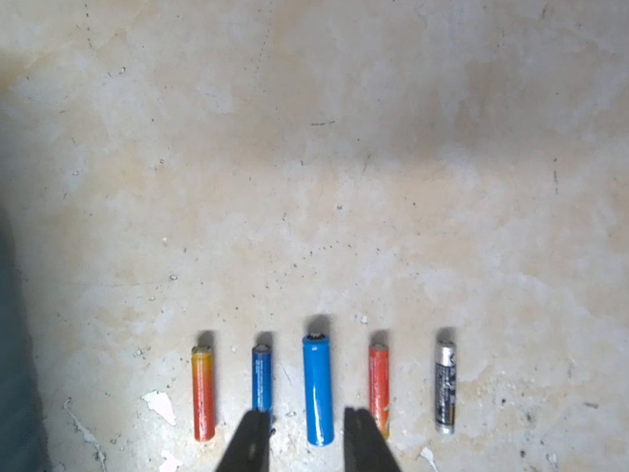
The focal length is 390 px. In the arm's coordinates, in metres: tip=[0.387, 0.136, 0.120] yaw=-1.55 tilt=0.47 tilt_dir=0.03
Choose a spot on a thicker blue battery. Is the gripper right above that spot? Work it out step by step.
Thicker blue battery: pixel (318, 366)
Going straight down, the gripper lands at: (290, 317)
Error right in the picture ~ 0.015 m
Error up in the picture ~ -0.019 m
Picture right, in the arm's axes = (cos(yaw), sin(yaw)) = (cos(-1.55), sin(-1.55)) = (0.021, -1.000)
Picture up, in the arm's axes = (-sin(yaw), cos(yaw)) = (1.000, 0.021)
Move = error right * picture right + error up * picture up = 0.015 * (0.021, -1.000) + (-0.019) * (1.000, 0.021) = (-0.019, -0.015) m
Target = tip + move = (0.387, 0.136) + (-0.019, -0.015) = (0.368, 0.121) m
Distance to move = sqrt((-0.019)**2 + (-0.015)**2) = 0.024 m
Lined up (within 0.02 m)? 0.024 >= 0.02, so no
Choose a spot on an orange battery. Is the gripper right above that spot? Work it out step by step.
Orange battery: pixel (202, 354)
Going straight down, the gripper lands at: (290, 317)
Error right in the picture ~ -0.043 m
Error up in the picture ~ -0.015 m
Picture right, in the arm's axes = (cos(yaw), sin(yaw)) = (cos(-1.55), sin(-1.55)) = (0.021, -1.000)
Picture up, in the arm's axes = (-sin(yaw), cos(yaw)) = (1.000, 0.021)
Move = error right * picture right + error up * picture up = -0.043 * (0.021, -1.000) + (-0.015) * (1.000, 0.021) = (-0.016, 0.043) m
Target = tip + move = (0.387, 0.136) + (-0.016, 0.043) = (0.371, 0.179) m
Distance to move = sqrt((-0.016)**2 + 0.043**2) = 0.046 m
Lined up (within 0.02 m)? 0.046 >= 0.02, so no
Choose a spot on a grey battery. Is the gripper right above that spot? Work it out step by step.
Grey battery: pixel (446, 349)
Going straight down, the gripper lands at: (290, 317)
Error right in the picture ~ 0.079 m
Error up in the picture ~ -0.013 m
Picture right, in the arm's axes = (cos(yaw), sin(yaw)) = (cos(-1.55), sin(-1.55)) = (0.021, -1.000)
Picture up, in the arm's axes = (-sin(yaw), cos(yaw)) = (1.000, 0.021)
Move = error right * picture right + error up * picture up = 0.079 * (0.021, -1.000) + (-0.013) * (1.000, 0.021) = (-0.011, -0.079) m
Target = tip + move = (0.387, 0.136) + (-0.011, -0.079) = (0.376, 0.057) m
Distance to move = sqrt((-0.011)**2 + (-0.079)**2) = 0.080 m
Lined up (within 0.02 m)? 0.080 >= 0.02, so no
